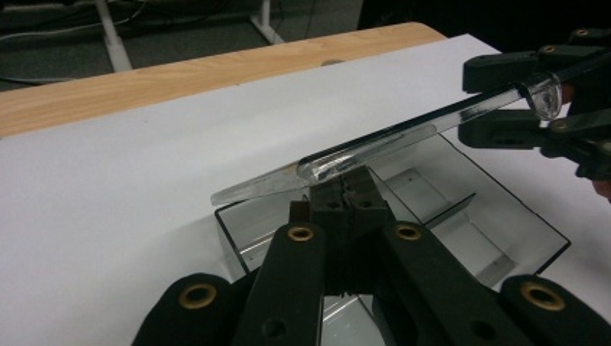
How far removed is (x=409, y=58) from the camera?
0.42m

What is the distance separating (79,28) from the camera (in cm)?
149.6

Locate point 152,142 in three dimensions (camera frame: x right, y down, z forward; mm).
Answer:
(-129, -26, 261)

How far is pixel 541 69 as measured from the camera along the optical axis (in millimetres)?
194

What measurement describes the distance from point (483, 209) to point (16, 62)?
1754 mm

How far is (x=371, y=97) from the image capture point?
0.35 meters

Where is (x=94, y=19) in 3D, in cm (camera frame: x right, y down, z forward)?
(-107.0, -78.0, 157.0)

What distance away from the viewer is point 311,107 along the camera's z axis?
322 mm

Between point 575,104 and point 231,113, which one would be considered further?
point 231,113

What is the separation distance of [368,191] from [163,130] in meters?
0.24

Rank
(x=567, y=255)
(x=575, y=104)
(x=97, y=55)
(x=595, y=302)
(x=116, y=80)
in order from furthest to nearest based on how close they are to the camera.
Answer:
(x=97, y=55) → (x=116, y=80) → (x=567, y=255) → (x=595, y=302) → (x=575, y=104)

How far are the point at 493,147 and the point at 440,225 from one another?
81 millimetres

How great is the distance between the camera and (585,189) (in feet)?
0.97

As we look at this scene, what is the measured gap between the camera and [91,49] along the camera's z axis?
4.623 feet

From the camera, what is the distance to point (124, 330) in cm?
16.8

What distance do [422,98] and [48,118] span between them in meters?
0.38

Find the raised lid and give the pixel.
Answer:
(404,140)
